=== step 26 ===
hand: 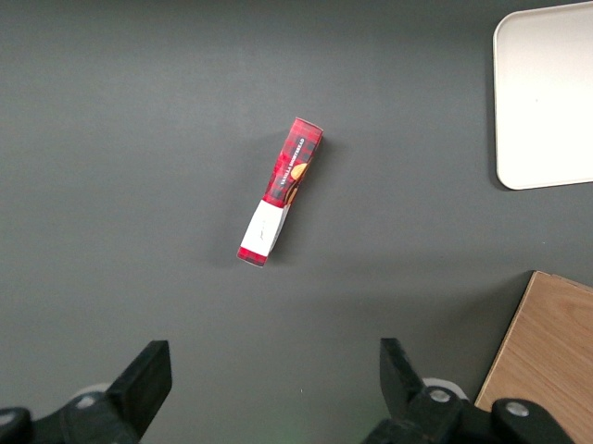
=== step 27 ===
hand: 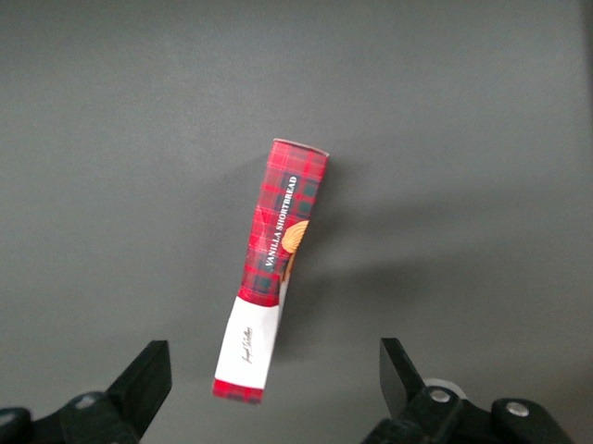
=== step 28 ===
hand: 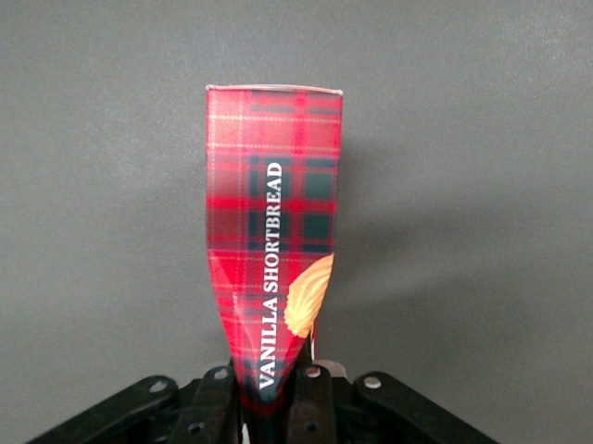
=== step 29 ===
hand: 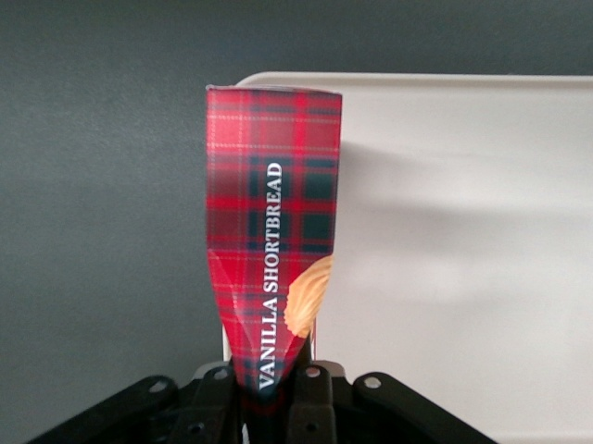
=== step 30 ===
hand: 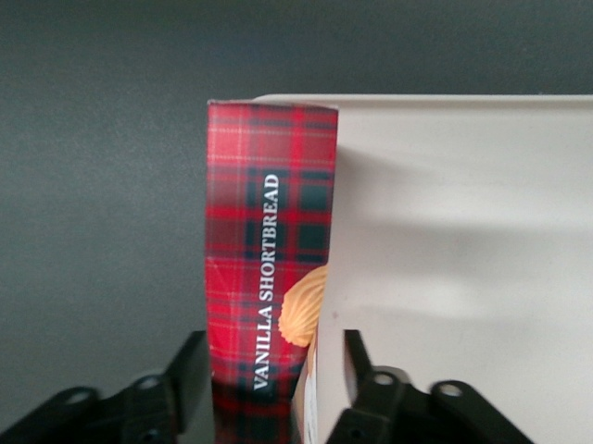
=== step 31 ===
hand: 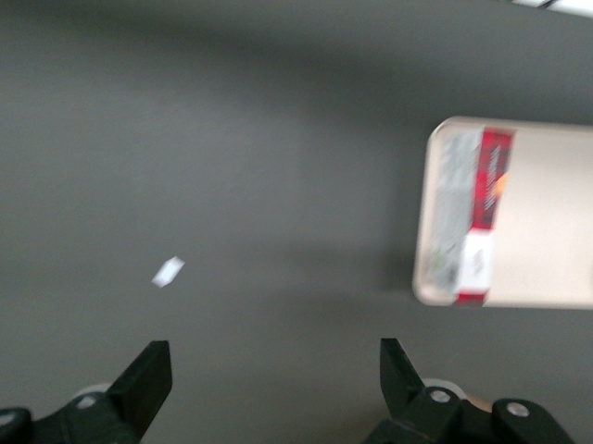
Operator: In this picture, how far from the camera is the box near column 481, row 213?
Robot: Approx. 464 mm
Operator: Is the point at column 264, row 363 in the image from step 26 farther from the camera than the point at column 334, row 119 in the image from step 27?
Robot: Yes
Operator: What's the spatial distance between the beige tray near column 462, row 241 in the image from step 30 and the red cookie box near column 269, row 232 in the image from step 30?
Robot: Approx. 149 mm
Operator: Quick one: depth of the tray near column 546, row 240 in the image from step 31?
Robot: Approx. 544 mm
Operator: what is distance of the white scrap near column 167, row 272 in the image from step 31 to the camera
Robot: Approx. 503 mm
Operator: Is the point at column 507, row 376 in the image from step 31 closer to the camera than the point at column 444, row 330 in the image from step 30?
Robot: No
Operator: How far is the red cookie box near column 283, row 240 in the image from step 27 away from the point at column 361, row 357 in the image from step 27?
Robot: Approx. 198 mm
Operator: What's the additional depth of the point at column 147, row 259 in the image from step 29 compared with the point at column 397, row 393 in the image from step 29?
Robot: Approx. 144 mm
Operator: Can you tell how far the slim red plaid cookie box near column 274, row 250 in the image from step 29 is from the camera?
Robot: Approx. 111 mm
